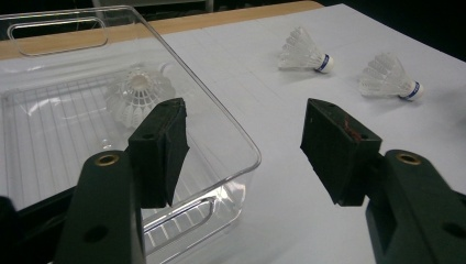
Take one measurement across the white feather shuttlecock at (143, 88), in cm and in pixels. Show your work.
Real size: about 6.6 cm
Edge pixels: (112, 114), (161, 74)
Size in the image = sqrt((161 - 112)^2 + (114 - 74)^2) = 63 px
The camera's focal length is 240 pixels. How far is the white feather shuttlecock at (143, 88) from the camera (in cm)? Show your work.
Depth = focal length * real size / size in the image = 240 * 6.6 / 63 = 25.1 cm
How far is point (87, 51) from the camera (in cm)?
33.6
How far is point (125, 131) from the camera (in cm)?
24.4
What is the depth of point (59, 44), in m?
0.37
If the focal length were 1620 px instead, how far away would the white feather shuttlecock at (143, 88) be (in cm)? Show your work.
Depth = focal length * real size / size in the image = 1620 * 6.6 / 63 = 169.7 cm
